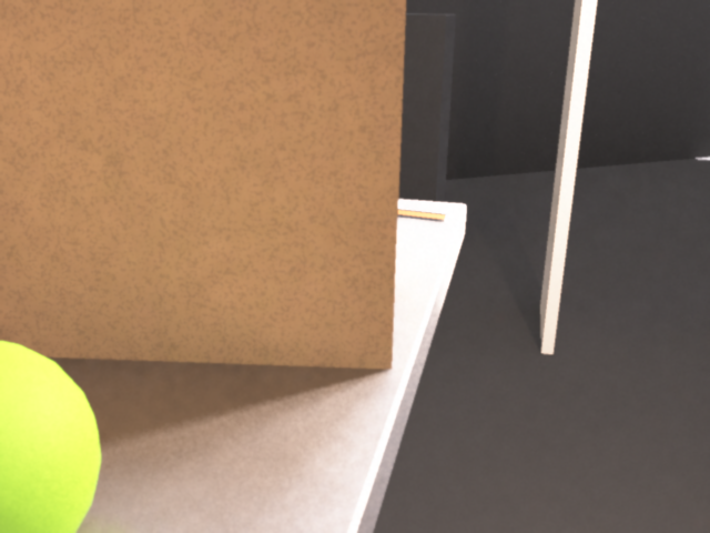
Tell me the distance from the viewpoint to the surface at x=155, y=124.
~31.2 cm
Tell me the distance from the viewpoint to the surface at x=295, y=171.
~31.7 cm
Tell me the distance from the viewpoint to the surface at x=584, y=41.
~167.0 cm
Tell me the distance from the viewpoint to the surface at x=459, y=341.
~202.1 cm
